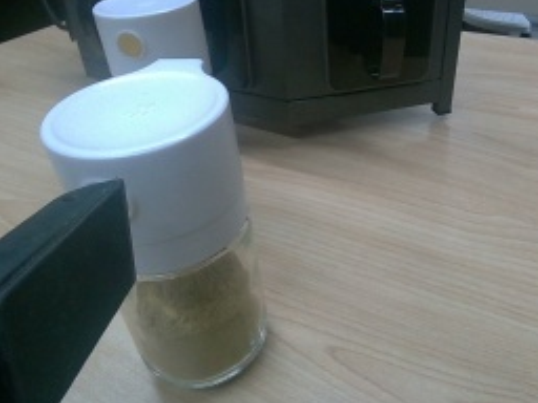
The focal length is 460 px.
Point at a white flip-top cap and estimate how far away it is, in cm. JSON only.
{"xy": [139, 129], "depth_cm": 14.2}
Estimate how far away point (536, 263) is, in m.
0.261
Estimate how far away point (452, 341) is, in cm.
22.2
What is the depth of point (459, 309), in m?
0.237
